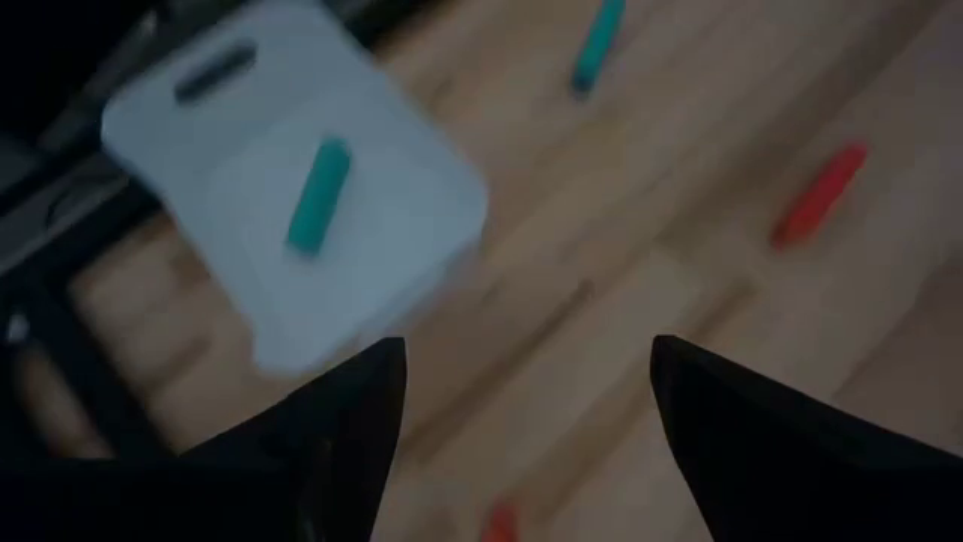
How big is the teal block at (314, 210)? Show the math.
Real size: about 6.4 cm
Edge pixels: (299, 252), (341, 140)
Size in the image = sqrt((341 - 299)^2 + (252 - 140)^2) = 120 px
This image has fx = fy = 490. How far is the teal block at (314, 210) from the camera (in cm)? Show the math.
Distance = focal length * real size / size in the image = 490 * 6.4 / 120 = 26.1 cm
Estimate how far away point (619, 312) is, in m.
0.308
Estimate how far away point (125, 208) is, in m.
0.330
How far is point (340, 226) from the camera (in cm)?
25.8
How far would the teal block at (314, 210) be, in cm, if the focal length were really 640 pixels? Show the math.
Distance = focal length * real size / size in the image = 640 * 6.4 / 120 = 34.1 cm
